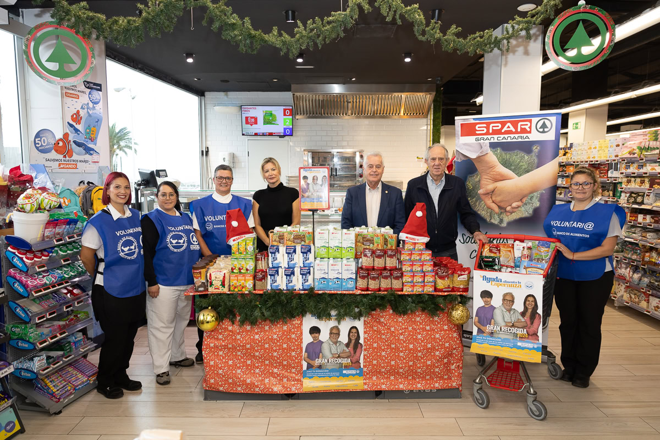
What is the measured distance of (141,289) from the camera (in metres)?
3.09

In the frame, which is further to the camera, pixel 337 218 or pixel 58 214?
pixel 337 218

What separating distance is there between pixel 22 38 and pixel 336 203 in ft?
13.0

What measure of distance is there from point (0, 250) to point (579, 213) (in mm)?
4269

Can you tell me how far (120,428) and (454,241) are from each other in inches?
118

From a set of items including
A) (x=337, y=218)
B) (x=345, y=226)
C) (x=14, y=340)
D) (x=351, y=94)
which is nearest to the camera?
(x=14, y=340)

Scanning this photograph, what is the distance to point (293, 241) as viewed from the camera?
288 cm

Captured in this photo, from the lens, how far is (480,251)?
9.61 feet

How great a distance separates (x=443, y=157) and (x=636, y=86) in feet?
25.4

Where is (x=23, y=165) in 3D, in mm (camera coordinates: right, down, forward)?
(-3298, -589, 4277)

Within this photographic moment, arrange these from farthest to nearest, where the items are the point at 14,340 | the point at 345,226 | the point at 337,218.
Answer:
the point at 337,218 > the point at 345,226 > the point at 14,340

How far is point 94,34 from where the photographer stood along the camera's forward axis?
15.4 ft

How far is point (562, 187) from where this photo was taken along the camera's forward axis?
7852 mm

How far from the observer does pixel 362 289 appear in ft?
9.33

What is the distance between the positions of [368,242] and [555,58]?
8.81 ft

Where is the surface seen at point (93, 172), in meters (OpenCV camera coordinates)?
(-2.80, -0.56, 4.71)

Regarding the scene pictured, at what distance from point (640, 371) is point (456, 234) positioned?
80.6 inches

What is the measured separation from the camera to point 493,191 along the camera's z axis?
3.92 m

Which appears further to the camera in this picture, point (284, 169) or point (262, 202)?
point (284, 169)

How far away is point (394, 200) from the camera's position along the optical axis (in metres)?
3.62

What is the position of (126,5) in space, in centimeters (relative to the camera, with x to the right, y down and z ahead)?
(-216, -227, 422)

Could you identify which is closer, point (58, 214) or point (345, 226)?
point (58, 214)

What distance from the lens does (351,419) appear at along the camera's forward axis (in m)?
2.79
